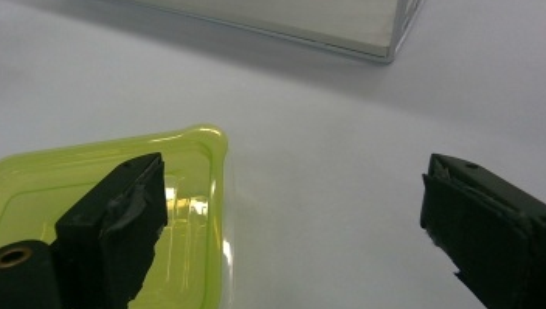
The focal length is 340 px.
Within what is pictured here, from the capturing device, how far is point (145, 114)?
0.274 metres

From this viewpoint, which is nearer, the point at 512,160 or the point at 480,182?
the point at 480,182

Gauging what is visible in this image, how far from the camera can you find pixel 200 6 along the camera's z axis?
32.6 cm

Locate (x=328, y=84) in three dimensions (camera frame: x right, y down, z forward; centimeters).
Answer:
(4.3, -5.4, 26.3)

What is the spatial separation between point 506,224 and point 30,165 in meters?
0.228

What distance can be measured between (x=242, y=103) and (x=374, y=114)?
9.9 centimetres

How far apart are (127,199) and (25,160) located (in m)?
0.165

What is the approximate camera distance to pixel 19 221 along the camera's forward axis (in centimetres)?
18.7

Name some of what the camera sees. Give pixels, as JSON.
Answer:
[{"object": "wire basket", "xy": [402, 14]}]

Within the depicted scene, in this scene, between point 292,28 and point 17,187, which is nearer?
point 17,187

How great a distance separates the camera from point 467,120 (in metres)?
0.227

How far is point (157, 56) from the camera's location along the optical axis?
1.029ft

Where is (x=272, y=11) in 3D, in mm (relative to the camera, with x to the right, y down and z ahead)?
(-1, -129, 303)

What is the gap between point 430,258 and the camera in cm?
18.2

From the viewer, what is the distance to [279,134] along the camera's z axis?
0.797ft

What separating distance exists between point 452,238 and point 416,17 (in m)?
0.259

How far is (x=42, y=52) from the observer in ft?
1.133

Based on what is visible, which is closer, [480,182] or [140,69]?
[480,182]
